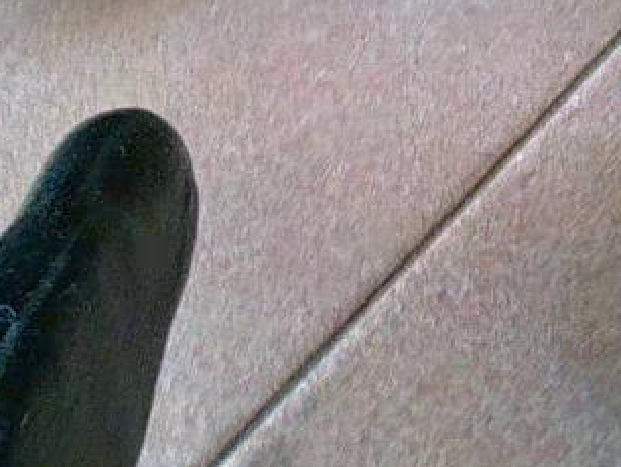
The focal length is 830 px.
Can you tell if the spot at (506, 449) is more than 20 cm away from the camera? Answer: no
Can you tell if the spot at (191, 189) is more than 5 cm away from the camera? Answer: yes
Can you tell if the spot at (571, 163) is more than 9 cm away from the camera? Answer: yes
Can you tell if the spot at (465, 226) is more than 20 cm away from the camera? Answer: no
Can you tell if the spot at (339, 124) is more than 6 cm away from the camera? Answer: yes
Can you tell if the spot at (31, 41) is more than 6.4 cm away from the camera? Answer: yes
